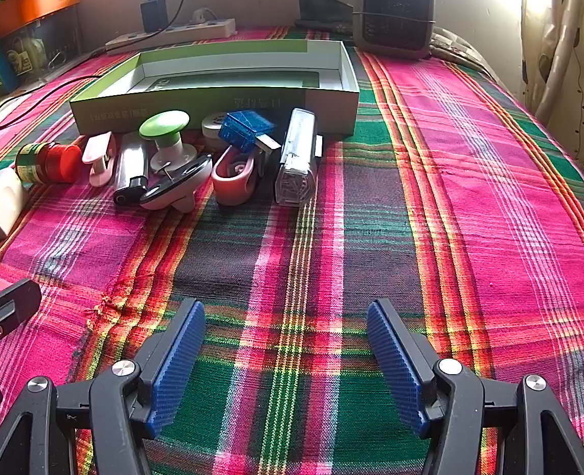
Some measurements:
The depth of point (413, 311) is 0.127 m.
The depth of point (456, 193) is 0.180 m.
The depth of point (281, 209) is 0.170 m.
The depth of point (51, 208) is 0.169 m.
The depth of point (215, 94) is 0.202 m.
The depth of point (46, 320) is 0.116 m.
